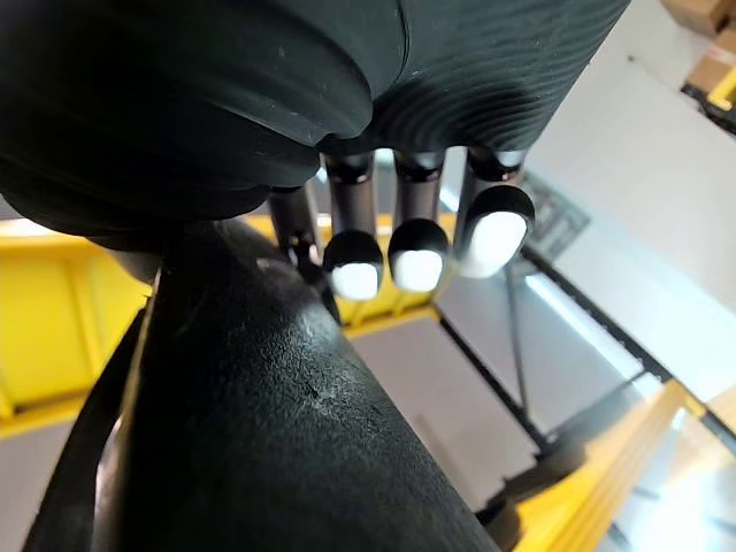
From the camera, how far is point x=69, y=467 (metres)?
0.057

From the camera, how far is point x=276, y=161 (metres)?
0.065

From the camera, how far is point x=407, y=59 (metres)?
0.068

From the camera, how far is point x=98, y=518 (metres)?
0.037

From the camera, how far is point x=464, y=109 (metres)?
0.083

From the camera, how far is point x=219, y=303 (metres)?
0.060

